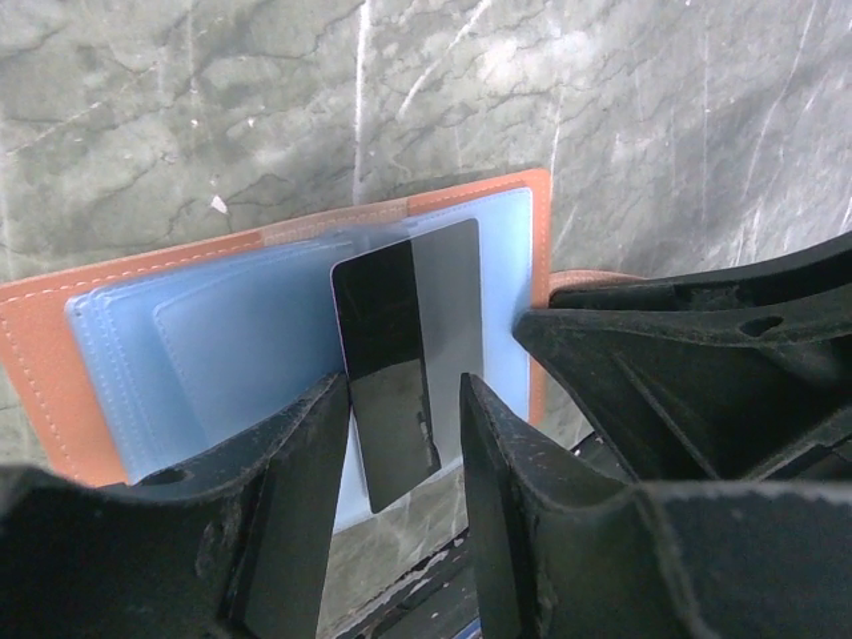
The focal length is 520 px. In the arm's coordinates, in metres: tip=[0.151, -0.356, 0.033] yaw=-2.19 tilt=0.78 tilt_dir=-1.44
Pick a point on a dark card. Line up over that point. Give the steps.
Dark card: at (400, 333)
Where the gripper would land: (396, 366)
Error right in the image ≈ 0.002 m
Error up in the image ≈ 0.011 m
Image right, in the arm's axes = (cos(yaw), sin(yaw)) = (cos(-2.19), sin(-2.19)) = (-0.580, -0.814)
Image up, in the arm's axes = (-sin(yaw), cos(yaw)) = (0.814, -0.580)
Move = error right × image right + error up × image up = 0.002 × (-0.580, -0.814) + 0.011 × (0.814, -0.580) = (0.008, -0.008) m
New position = tip + move = (0.151, -0.356) + (0.008, -0.008) = (0.159, -0.364) m
Distance to move = √(0.008² + (-0.008)²) = 0.011 m
Lined up already (within 0.02 m)? 0.011 < 0.02, so yes
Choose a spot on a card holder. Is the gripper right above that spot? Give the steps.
Card holder: at (240, 346)
Where the gripper would land: (396, 366)
Error right in the image ≈ -0.045 m
Error up in the image ≈ 0.016 m
Image right, in the arm's axes = (cos(yaw), sin(yaw)) = (cos(-2.19), sin(-2.19)) = (-0.580, -0.814)
Image up, in the arm's axes = (-sin(yaw), cos(yaw)) = (0.814, -0.580)
Move = error right × image right + error up × image up = -0.045 × (-0.580, -0.814) + 0.016 × (0.814, -0.580) = (0.039, 0.027) m
New position = tip + move = (0.151, -0.356) + (0.039, 0.027) = (0.190, -0.329) m
Distance to move = √(0.039² + 0.027²) = 0.047 m
Lined up (within 0.02 m)? 0.047 ≥ 0.02, so no
